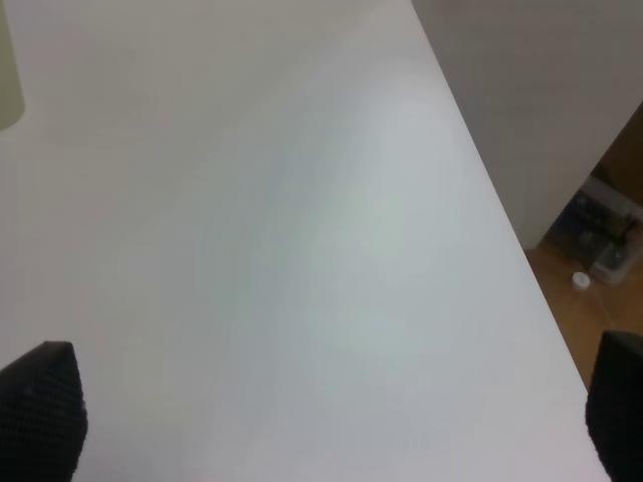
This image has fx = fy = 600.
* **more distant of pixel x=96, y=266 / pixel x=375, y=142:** pixel x=375, y=142
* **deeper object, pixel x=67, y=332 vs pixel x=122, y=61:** pixel x=122, y=61
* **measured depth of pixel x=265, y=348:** 0.31 m
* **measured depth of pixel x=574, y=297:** 1.12 m
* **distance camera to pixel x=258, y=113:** 0.43 m
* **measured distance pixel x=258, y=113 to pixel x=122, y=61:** 0.12 m
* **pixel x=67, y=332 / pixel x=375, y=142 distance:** 0.23 m
